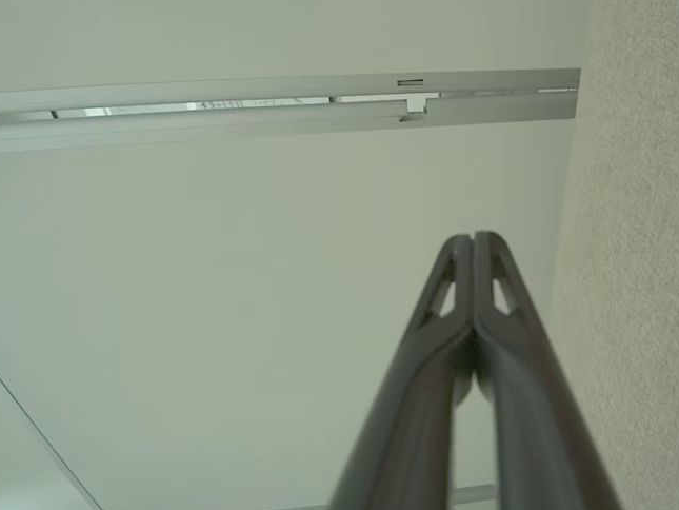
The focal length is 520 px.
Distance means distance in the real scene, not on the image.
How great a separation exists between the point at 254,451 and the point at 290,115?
2.362 feet

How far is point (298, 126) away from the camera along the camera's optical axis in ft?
2.23

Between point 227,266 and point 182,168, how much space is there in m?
0.17

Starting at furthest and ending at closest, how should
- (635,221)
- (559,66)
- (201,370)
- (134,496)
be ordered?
(134,496), (201,370), (559,66), (635,221)

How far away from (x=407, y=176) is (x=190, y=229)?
32.0 centimetres

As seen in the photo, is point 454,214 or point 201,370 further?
point 201,370

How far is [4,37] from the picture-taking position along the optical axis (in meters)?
0.66

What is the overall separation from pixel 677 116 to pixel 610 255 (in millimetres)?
115

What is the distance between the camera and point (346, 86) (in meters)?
0.65

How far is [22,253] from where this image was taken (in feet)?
2.75

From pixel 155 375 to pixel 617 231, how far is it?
0.87m

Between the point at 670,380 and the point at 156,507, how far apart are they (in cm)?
124.0

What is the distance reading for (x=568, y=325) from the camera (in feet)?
1.32

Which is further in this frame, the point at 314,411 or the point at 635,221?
the point at 314,411

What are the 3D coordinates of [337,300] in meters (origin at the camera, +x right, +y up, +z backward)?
(0.001, -0.075, -0.863)

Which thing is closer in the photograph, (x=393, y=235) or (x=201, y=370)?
(x=393, y=235)

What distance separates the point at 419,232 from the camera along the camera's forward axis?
773 mm

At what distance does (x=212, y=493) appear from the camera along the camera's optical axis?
1.21m

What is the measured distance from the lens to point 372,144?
2.275ft

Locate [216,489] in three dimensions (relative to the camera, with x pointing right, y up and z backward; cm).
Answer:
(-24.6, -48.9, -119.6)

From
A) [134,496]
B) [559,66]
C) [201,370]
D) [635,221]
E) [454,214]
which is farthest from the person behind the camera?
[134,496]

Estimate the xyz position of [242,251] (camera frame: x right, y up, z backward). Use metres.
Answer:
(-0.137, 0.005, -0.815)

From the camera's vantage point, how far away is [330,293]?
2.804 feet
